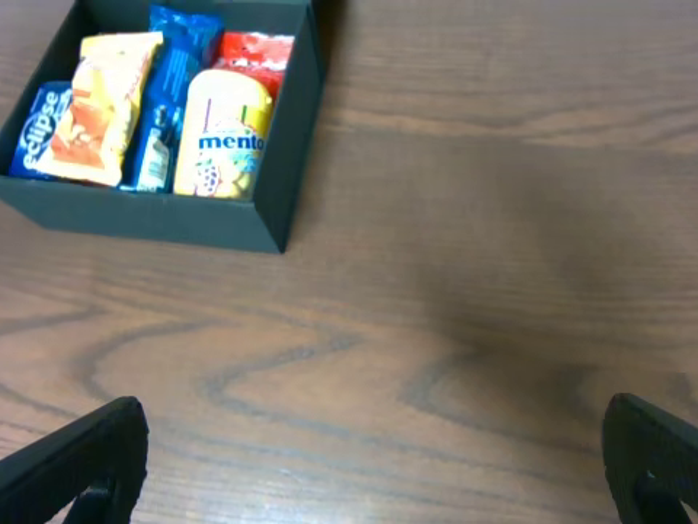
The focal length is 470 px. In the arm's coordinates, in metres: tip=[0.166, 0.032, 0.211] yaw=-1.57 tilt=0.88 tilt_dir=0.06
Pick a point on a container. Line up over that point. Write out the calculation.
Container: at (127, 217)
Spot straight below the gripper: (393, 469)
Offset right in the picture: about -0.185 m
Offset up in the picture: about 0.158 m
Picture right, in the arm's axes = (cos(yaw), sin(yaw)) = (cos(-1.57), sin(-1.57)) = (0.001, -1.000)
Picture up, in the arm's axes = (-sin(yaw), cos(yaw)) = (1.000, 0.001)
Move = offset right * picture right + offset up * picture up = -0.185 * (0.001, -1.000) + 0.158 * (1.000, 0.001) = (0.158, 0.185) m
New position = tip + move = (0.166, 0.032) + (0.158, 0.185) = (0.324, 0.217) m
Distance to move = sqrt(0.158^2 + 0.185^2) = 0.243 m
Lined up to begin with (within 0.02 m)? 0.243 >= 0.02, so no
